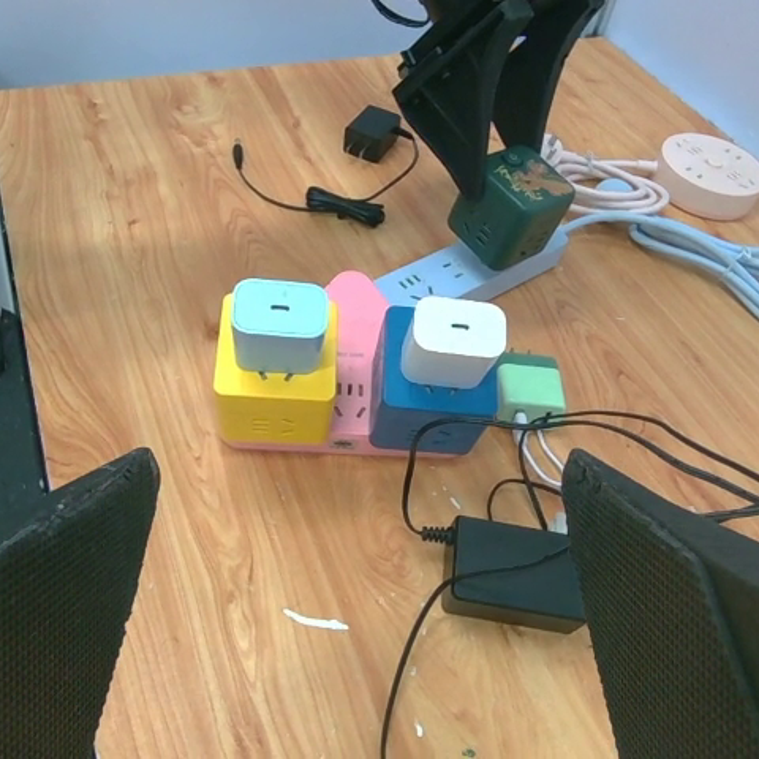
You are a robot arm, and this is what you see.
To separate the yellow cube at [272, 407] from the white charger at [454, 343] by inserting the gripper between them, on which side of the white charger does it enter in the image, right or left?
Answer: left
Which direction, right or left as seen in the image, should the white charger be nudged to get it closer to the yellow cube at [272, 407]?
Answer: left
